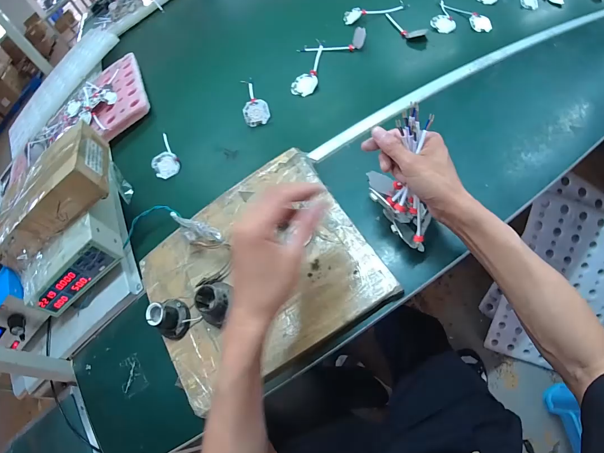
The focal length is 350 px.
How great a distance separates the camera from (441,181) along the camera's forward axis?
34.7 centimetres

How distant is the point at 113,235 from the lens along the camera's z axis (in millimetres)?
539

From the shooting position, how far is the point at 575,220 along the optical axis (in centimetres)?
73.0

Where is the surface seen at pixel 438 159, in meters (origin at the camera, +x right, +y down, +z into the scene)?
(0.148, -0.077, 0.355)

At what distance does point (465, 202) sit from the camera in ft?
1.112

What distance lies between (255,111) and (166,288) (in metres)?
0.348

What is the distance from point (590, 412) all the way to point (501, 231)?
8.84 inches

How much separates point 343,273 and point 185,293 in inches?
9.51

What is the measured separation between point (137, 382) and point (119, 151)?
1.743 feet

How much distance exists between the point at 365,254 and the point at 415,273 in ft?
0.235

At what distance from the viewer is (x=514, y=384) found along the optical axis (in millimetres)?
902

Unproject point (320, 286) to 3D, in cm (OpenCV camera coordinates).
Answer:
(2.3, 7.7, 43.9)

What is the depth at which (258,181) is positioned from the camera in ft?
1.757

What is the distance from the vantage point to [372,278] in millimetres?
423

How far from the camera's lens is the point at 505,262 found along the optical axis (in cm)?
32.2

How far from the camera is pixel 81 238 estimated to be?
0.463 m

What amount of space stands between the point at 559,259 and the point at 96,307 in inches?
44.99

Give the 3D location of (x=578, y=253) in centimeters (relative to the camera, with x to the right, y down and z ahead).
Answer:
(78.4, 5.5, 74.9)
